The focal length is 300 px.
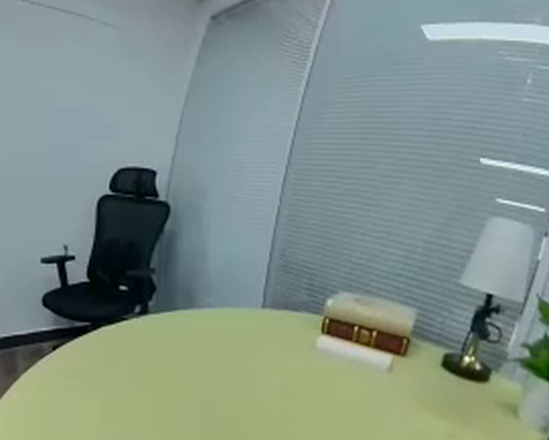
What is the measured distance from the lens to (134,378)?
0.40 m

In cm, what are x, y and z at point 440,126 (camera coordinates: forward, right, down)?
(99.4, 54.4, -35.4)

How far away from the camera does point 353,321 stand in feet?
2.25

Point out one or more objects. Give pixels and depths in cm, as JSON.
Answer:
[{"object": "black office chair", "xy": [110, 252], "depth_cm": 195.9}]

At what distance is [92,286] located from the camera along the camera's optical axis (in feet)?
6.22

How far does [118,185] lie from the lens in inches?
80.17

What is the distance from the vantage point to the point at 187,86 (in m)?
2.33

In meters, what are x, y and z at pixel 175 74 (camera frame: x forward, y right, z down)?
(2.294, -0.720, -1.061)

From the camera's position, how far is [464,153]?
91.8 cm

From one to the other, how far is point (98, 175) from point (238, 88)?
1.06 m

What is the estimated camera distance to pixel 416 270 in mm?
952

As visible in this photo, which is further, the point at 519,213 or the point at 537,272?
the point at 519,213

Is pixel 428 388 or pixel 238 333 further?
pixel 238 333

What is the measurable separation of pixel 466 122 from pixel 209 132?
4.786 feet

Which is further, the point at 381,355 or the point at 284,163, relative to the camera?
the point at 284,163

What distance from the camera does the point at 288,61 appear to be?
1590 millimetres

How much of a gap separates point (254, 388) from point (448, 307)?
736 mm

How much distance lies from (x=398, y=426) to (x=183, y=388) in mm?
315
